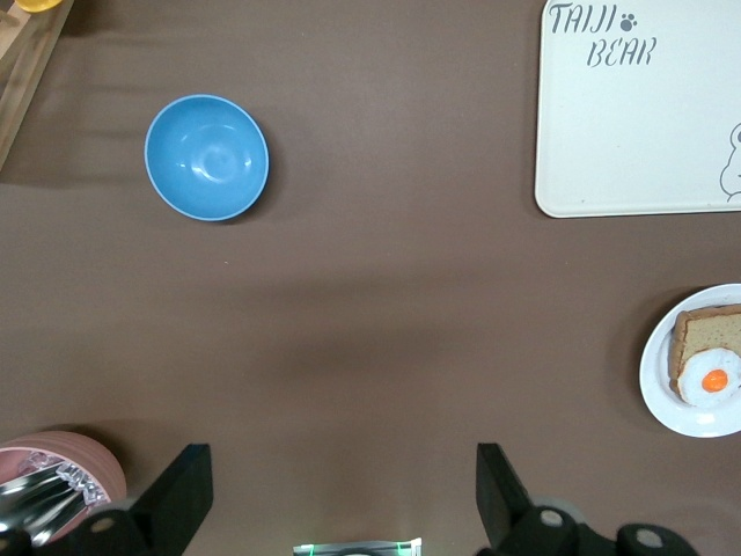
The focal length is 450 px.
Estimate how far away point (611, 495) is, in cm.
67.1
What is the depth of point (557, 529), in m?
0.098
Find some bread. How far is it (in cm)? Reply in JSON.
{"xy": [711, 327], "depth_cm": 56.6}
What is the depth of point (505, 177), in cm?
55.6
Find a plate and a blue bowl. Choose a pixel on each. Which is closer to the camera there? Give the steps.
Plate: pixel (686, 419), depth ≈ 62.9 cm
Blue bowl: pixel (204, 145), depth ≈ 51.9 cm
Compare the depths: 51.9 < 62.9
Closer: blue bowl
